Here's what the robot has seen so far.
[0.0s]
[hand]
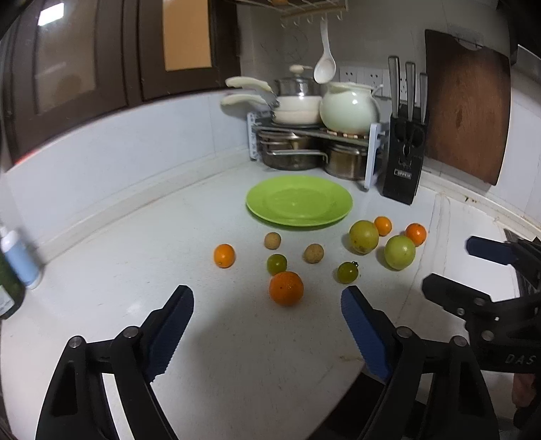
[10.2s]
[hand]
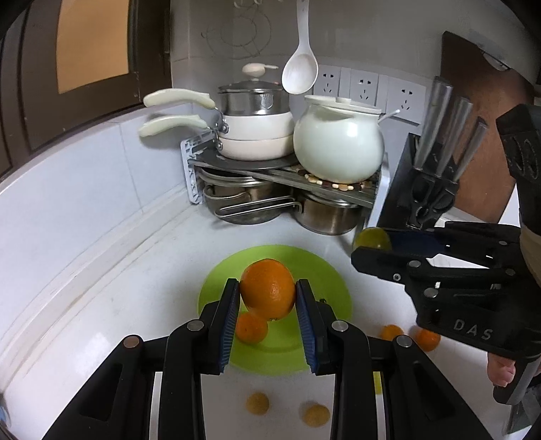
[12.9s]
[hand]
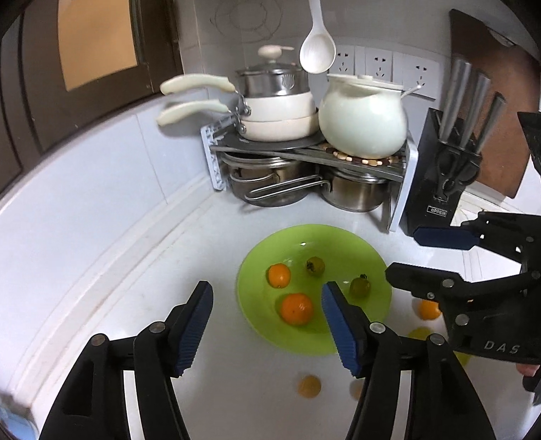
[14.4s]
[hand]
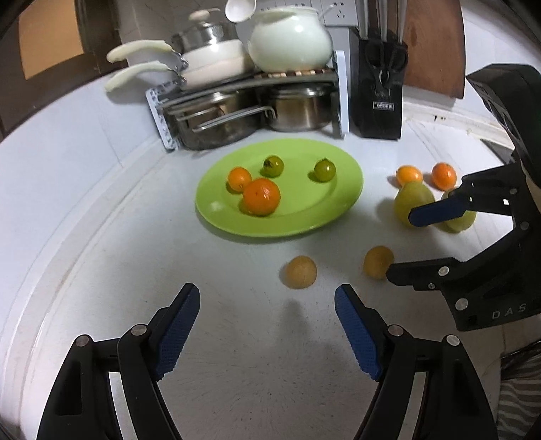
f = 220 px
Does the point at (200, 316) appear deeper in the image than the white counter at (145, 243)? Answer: No.
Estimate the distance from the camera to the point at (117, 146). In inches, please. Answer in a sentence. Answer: The photo places the point at (117, 146) at a depth of 13.5 inches.
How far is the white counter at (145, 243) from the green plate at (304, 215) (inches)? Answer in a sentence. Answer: The actual distance between the white counter at (145, 243) and the green plate at (304, 215) is close to 8.1 inches.
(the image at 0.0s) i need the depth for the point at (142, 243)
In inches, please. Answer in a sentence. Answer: Seen from the camera, the point at (142, 243) lies at a depth of 14.4 inches.
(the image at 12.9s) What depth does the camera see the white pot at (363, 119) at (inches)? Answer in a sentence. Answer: The white pot at (363, 119) is at a depth of 10.5 inches.
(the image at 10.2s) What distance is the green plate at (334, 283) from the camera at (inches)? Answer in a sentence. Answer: The scene depth at the green plate at (334, 283) is 12.6 inches.
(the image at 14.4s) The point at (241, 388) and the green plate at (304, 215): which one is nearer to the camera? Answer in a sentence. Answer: Measured from the camera, the closer of the point at (241, 388) and the green plate at (304, 215) is the point at (241, 388).
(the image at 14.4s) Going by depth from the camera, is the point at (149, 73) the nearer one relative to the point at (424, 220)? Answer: No.
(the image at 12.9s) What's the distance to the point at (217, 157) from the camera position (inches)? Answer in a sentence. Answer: Measured from the camera, the point at (217, 157) is 18.0 inches away.
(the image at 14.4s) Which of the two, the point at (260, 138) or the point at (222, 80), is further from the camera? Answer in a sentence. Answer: Of the point at (260, 138) and the point at (222, 80), the one farther from the camera is the point at (260, 138).
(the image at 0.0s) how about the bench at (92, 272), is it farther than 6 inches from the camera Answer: Yes.
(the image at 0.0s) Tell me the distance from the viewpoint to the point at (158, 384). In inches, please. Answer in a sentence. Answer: The scene depth at the point at (158, 384) is 6.3 inches.
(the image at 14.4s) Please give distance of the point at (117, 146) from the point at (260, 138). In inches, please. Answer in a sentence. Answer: The distance from the point at (117, 146) to the point at (260, 138) is 11.9 inches.
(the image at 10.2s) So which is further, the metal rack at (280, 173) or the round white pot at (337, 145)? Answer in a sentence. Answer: Given the metal rack at (280, 173) and the round white pot at (337, 145), the farther one from the lens is the metal rack.
